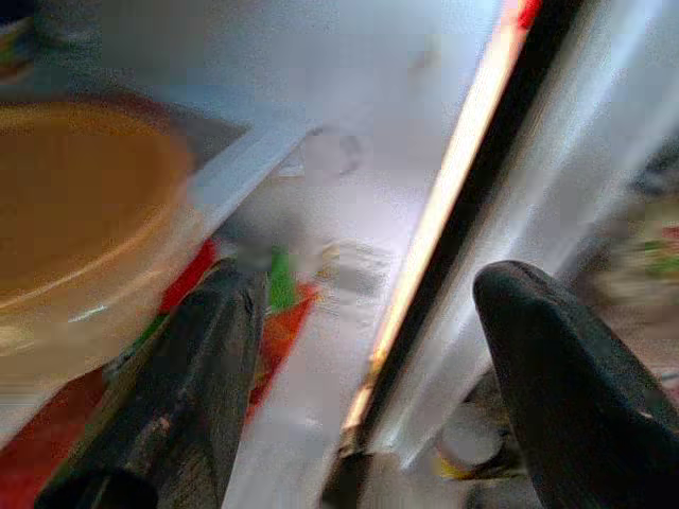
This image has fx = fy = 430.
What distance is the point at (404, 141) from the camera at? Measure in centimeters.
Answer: 33.3 cm
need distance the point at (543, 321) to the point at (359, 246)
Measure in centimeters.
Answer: 33.1 cm
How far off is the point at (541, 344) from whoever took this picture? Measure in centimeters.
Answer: 7.4 cm
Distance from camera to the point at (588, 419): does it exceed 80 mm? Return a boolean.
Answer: false
